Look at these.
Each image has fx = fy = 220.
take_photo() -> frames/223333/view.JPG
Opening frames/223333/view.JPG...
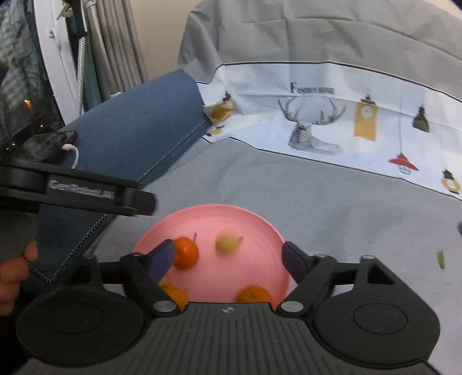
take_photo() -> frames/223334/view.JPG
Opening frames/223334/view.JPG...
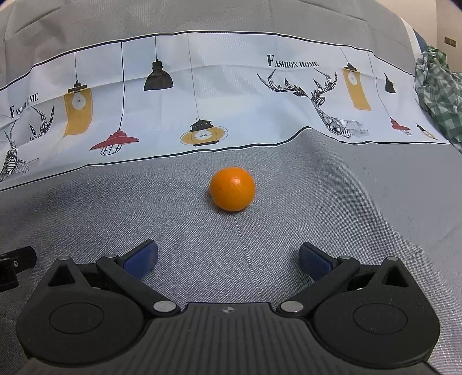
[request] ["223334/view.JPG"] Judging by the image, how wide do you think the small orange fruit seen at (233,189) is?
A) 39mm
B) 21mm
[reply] A
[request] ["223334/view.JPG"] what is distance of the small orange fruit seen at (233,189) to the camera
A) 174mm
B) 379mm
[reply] A
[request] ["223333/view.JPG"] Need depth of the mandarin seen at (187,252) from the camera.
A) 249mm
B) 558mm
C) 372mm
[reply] A
